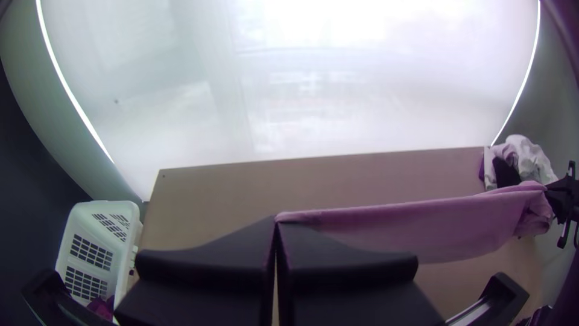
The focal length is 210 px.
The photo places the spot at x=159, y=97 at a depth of 51.7 centimetres.
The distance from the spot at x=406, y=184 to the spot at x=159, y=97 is 70.5 centimetres.
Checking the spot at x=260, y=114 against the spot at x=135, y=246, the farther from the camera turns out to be the spot at x=260, y=114.
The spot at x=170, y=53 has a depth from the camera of 42.0 centimetres.
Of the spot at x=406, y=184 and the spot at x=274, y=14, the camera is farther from the spot at x=406, y=184.
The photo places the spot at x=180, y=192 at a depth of 47.1 centimetres.
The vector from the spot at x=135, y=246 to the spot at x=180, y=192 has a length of 17.7 centimetres.
